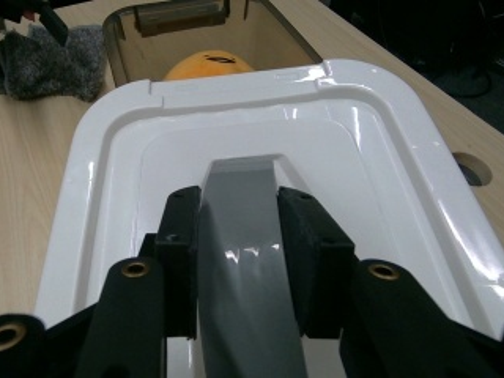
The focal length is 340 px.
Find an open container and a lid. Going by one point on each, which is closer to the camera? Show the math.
Open container: at (265, 30), depth ~ 34.1 cm
Lid: at (131, 158), depth ~ 17.2 cm
Compare the depths: 17.2 < 34.1
Closer: lid
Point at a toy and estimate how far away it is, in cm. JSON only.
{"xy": [210, 65], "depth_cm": 31.0}
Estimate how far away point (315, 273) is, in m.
0.071
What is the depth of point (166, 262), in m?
0.072
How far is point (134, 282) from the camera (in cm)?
6.4
